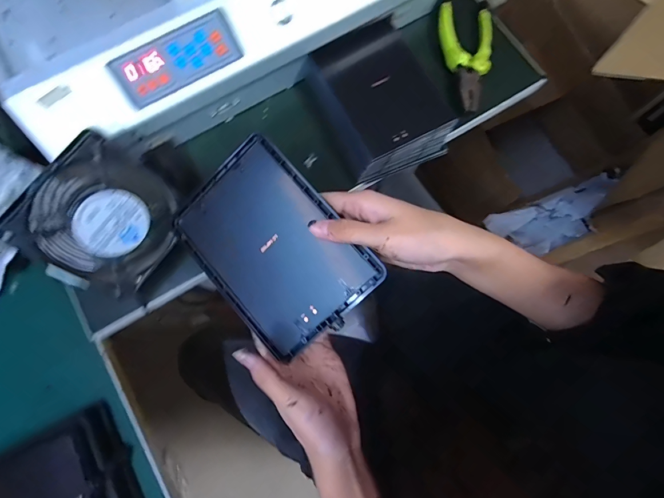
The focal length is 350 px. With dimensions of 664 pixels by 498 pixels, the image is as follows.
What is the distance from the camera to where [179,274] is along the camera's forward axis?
0.396m

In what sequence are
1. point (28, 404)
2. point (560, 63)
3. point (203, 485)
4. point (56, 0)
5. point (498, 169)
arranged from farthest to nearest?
point (203, 485)
point (560, 63)
point (498, 169)
point (28, 404)
point (56, 0)

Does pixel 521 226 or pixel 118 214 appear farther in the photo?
pixel 521 226

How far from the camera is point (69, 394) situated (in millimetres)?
392

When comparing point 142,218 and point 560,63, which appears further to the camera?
point 560,63

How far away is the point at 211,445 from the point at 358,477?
39.21 inches

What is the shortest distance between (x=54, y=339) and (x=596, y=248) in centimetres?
74.0

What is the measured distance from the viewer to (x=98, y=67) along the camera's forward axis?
1.006 ft

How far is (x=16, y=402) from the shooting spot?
0.358 m

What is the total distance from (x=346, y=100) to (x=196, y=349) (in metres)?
0.524

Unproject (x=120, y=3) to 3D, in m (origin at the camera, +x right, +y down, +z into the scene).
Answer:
(-0.191, -0.222, 0.309)

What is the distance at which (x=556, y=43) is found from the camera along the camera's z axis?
676 millimetres

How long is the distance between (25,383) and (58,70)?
1.053 ft

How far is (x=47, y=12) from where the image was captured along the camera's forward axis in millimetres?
308

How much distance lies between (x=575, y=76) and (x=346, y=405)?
0.787 meters

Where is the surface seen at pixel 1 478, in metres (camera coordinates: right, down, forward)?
(-0.316, 0.219, 0.328)

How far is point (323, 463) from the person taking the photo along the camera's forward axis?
0.268 meters

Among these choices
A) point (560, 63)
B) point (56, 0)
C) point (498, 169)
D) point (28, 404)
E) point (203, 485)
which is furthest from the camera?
point (203, 485)

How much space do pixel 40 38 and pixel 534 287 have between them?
0.491 metres

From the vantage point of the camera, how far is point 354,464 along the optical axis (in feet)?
0.931

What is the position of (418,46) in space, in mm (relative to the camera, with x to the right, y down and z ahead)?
(107, -252, 434)

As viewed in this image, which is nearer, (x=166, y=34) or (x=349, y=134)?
(x=166, y=34)

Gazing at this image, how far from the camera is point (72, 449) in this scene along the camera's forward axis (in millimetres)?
326
